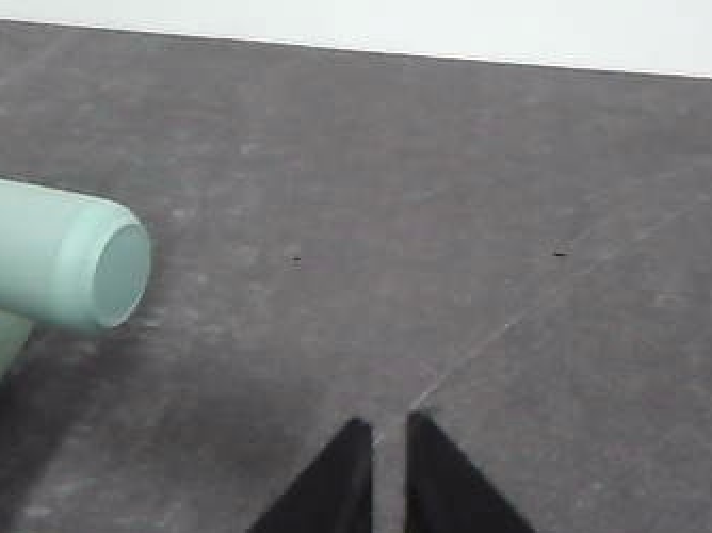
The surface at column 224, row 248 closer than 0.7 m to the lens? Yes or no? yes
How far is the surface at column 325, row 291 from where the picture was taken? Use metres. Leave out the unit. 0.426
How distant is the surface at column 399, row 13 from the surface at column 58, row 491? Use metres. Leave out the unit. 0.489
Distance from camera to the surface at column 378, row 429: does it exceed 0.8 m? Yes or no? no
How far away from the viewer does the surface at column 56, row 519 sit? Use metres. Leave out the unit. 0.305
